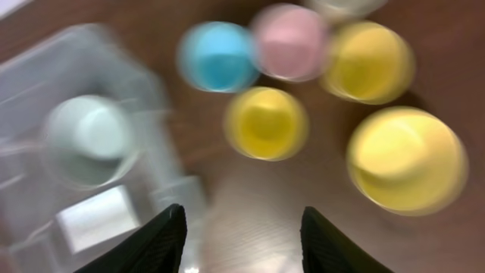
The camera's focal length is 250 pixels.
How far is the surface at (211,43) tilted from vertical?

46 deg

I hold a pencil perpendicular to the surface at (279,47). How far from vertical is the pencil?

6 deg

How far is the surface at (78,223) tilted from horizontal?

1 deg

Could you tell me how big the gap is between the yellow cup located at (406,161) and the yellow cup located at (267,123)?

5.7 cm

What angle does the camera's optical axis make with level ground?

82 deg

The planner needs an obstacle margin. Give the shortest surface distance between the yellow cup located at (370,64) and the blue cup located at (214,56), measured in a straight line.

7.3 cm

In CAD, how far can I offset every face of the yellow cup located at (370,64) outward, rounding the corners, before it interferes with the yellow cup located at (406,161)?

1.1 cm

